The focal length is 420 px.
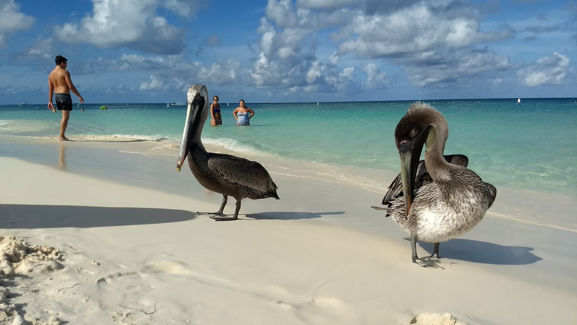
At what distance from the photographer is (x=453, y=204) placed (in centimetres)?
288

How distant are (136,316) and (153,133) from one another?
15.9 meters

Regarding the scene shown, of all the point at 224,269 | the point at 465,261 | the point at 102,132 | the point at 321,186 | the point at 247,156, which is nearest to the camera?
the point at 224,269

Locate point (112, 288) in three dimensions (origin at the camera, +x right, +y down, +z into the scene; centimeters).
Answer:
(-96, 69, 229)

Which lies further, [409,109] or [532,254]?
[532,254]

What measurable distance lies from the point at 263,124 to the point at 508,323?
19248 mm

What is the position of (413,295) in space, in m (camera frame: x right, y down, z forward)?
(0.75, 0.80, 2.53)

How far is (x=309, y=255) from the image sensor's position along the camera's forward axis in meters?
3.11

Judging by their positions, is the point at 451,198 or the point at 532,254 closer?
the point at 451,198

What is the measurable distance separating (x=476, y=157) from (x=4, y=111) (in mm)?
64527

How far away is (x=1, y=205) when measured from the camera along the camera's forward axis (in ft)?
12.6

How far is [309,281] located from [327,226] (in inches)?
54.5

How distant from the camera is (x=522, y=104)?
58281 mm

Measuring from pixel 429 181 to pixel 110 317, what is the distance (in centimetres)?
258

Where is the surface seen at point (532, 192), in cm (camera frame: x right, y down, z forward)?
(367, 45, 632)

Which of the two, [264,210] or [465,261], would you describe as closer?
[465,261]

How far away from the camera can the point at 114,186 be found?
5168mm

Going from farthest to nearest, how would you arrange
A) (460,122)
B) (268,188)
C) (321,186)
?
(460,122)
(321,186)
(268,188)

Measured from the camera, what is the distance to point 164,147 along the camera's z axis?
10.6m

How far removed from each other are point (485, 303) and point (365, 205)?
2.70m

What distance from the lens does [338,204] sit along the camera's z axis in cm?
515

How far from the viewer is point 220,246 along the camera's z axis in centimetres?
320

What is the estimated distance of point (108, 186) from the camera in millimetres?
5133
